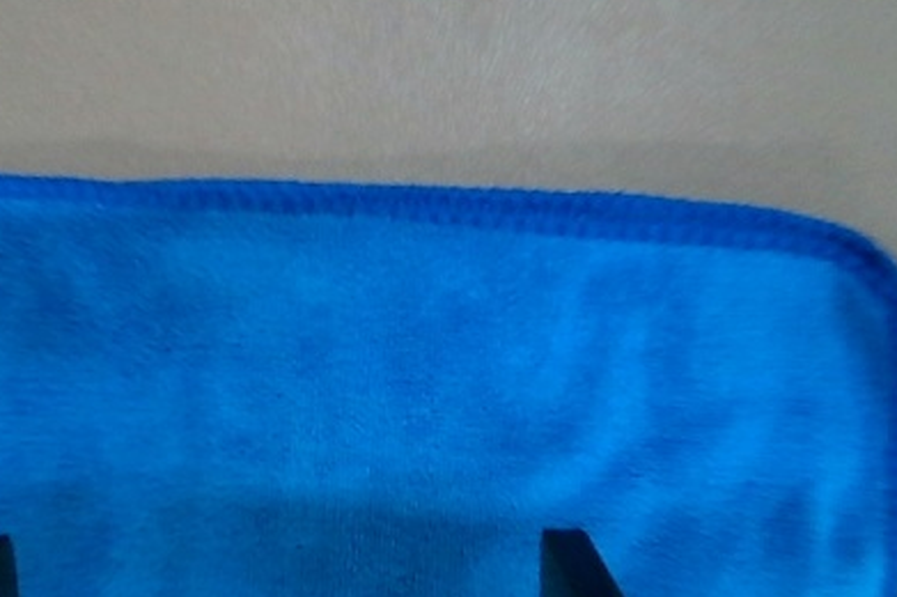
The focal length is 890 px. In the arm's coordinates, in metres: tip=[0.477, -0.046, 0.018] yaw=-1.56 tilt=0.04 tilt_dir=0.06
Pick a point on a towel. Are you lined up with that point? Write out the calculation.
Towel: at (267, 405)
Where the gripper would land: (284, 516)
Gap right in the picture ≈ -0.003 m
Gap up in the picture ≈ 0.023 m
Picture right, in the arm's axes = (cos(yaw), sin(yaw)) = (cos(-1.56), sin(-1.56)) = (0.011, -1.000)
Picture up, in the arm's axes = (-sin(yaw), cos(yaw)) = (1.000, 0.011)
Move = gap right × picture right + gap up × picture up = -0.003 × (0.011, -1.000) + 0.023 × (1.000, 0.011) = (0.023, 0.003) m
Target = tip + move = (0.477, -0.046) + (0.023, 0.003) = (0.500, -0.043) m
Length of the move = √(0.023² + 0.003²) = 0.023 m
Lined up (within 0.02 m)? 0.023 ≥ 0.02, so no
